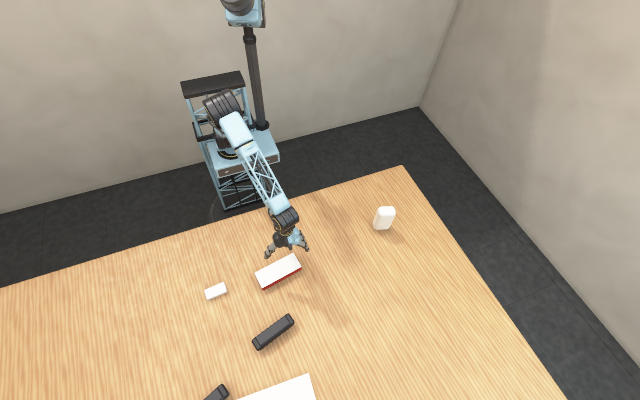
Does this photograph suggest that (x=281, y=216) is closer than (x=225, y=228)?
Yes

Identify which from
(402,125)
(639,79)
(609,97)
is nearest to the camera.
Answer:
(639,79)

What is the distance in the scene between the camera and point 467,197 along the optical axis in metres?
2.879

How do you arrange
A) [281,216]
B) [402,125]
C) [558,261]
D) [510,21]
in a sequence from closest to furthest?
[281,216] → [510,21] → [558,261] → [402,125]

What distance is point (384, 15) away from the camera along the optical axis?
2477 mm

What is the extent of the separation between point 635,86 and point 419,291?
64.95 inches

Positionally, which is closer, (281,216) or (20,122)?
(281,216)

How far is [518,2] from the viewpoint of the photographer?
7.171 feet

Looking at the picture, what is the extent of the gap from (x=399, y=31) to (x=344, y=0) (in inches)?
24.90

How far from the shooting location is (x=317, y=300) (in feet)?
5.048

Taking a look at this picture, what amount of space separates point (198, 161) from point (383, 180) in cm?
182.8

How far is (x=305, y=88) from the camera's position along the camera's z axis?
2.746 metres

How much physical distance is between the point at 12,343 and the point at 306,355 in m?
1.283

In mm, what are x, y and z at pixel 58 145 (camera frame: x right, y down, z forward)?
(-1903, -397, 2292)

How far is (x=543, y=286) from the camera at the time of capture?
2.441 meters

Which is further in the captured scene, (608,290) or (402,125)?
(402,125)

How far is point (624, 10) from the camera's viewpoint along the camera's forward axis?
168.2cm

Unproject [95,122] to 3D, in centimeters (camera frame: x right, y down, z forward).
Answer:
(-161.3, -55.7, 226.2)

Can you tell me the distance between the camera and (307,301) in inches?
60.38

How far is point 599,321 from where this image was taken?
2.312m

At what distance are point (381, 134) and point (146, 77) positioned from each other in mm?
2150

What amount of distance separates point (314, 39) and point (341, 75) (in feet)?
1.510

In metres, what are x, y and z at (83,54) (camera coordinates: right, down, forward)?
(-1.427, -0.878, 1.900)
